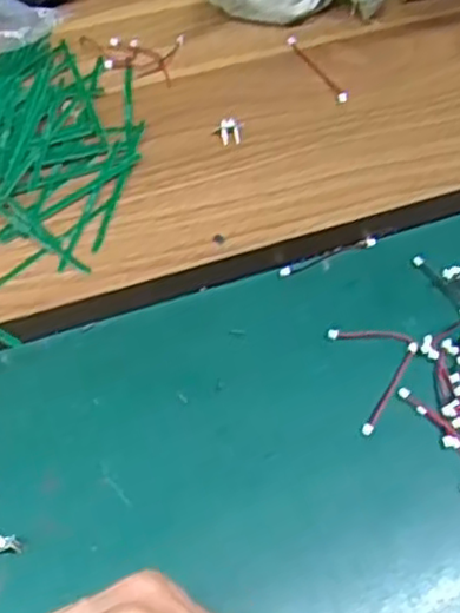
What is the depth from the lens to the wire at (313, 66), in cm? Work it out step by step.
Edges: (286, 39), (347, 102)
Real size across the view ≈ 5.1 cm
Size in the image = √((347 - 286)² + (102 - 39)²) = 88 px
Focal length ≈ 830 px
Depth = focal length × real size / size in the image = 830 × 5.1 / 88 = 48.1 cm
